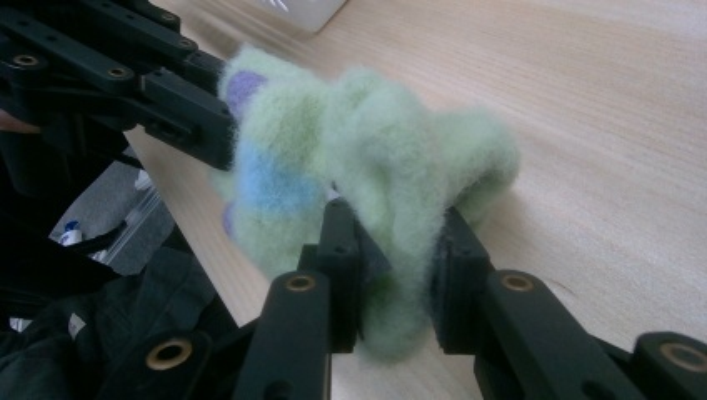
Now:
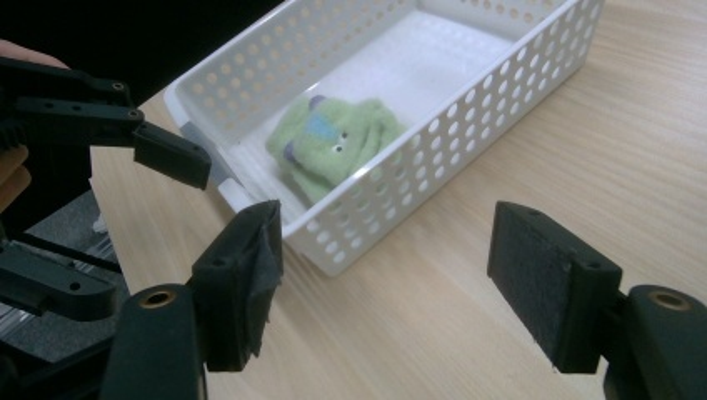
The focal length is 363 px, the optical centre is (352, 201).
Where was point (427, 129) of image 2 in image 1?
out of view
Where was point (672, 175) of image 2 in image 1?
out of view
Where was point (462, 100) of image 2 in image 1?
out of view
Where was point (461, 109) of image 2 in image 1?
out of view
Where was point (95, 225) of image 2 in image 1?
[137, 183]
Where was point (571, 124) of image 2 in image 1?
out of view
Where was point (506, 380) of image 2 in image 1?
[523, 54]
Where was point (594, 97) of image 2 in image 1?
out of view
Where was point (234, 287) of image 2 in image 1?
on the gripper
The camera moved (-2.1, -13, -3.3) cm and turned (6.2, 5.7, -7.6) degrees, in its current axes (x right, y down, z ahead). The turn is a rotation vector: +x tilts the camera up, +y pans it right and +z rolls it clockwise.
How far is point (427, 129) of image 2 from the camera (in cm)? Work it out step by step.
Match in image 1: out of view, so can't triangulate
Estimated depth ≈ 20.6 cm
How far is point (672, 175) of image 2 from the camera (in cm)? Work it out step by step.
Match in image 1: out of view, so can't triangulate
Estimated depth ≈ 22.0 cm
